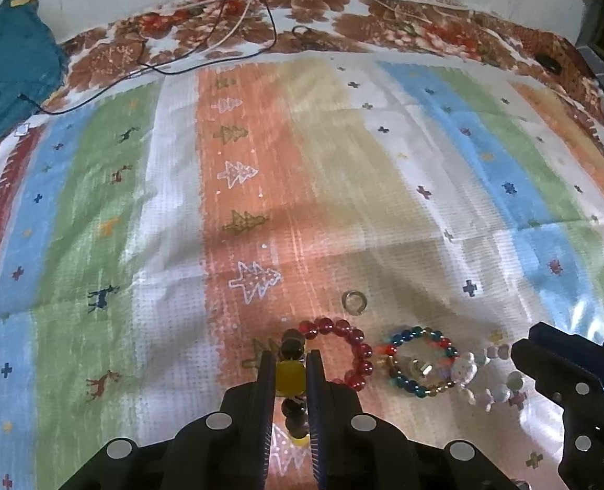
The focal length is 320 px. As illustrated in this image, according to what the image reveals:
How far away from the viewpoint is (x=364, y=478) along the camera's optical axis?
0.06 meters

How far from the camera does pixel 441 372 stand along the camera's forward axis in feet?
0.73

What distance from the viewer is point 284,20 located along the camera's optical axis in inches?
22.92

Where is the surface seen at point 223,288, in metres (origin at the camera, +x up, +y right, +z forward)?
(-0.035, -0.064, 0.255)

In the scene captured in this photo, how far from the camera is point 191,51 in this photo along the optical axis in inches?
20.35

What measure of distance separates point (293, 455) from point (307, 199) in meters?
0.23

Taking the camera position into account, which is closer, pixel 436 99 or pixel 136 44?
pixel 436 99

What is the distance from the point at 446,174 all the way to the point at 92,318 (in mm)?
397

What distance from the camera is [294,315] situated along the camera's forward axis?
247 millimetres

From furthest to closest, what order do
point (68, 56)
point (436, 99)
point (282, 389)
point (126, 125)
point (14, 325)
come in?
1. point (68, 56)
2. point (436, 99)
3. point (126, 125)
4. point (14, 325)
5. point (282, 389)

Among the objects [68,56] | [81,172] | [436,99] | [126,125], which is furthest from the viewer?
[68,56]

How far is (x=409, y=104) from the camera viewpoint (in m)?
0.43

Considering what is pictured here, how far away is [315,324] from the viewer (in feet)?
0.80

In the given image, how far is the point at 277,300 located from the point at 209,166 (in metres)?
0.17

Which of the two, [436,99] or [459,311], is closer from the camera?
[459,311]

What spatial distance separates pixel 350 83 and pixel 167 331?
0.43m

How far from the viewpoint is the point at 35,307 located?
231 millimetres

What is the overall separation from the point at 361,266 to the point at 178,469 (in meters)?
0.23

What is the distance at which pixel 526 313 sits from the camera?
24.8cm

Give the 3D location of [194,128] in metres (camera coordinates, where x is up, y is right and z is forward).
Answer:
(0.151, -0.134, 0.373)

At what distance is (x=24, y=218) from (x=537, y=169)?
28.09 inches

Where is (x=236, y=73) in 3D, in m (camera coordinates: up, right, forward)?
(0.279, -0.101, 0.457)

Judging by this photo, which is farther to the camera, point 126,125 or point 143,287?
point 126,125
